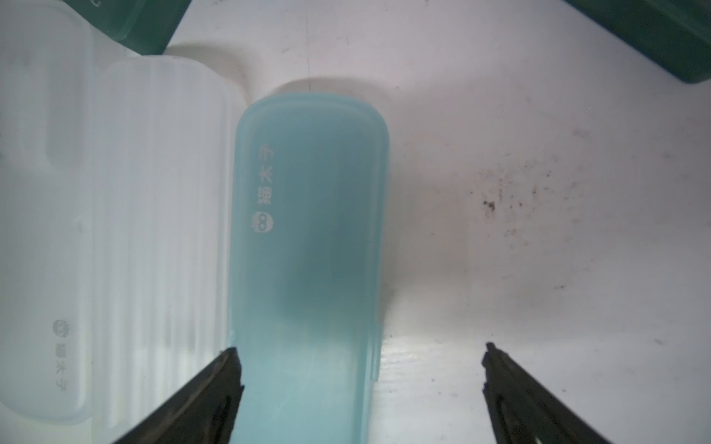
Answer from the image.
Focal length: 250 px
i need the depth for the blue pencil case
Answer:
Its depth is about 0.11 meters.
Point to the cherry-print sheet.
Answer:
I don't see a cherry-print sheet.
